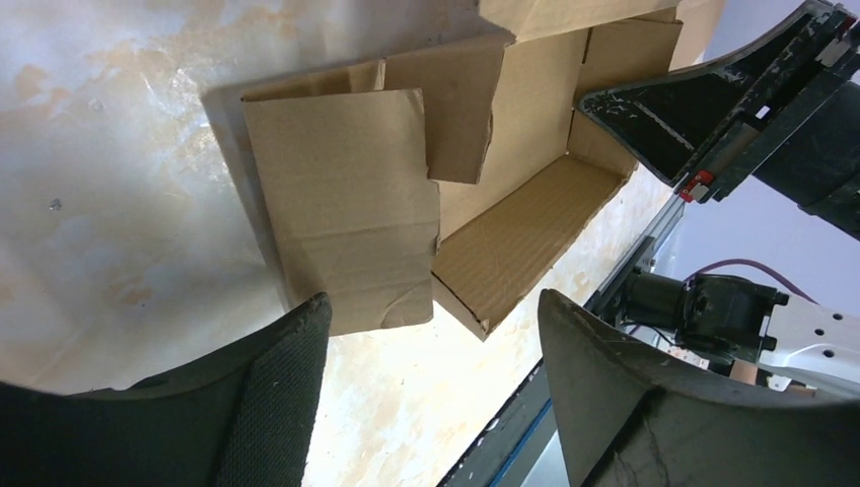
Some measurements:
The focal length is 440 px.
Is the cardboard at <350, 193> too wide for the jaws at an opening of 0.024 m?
yes
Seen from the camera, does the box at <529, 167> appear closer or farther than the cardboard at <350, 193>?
farther
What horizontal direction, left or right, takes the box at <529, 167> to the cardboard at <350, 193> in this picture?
left
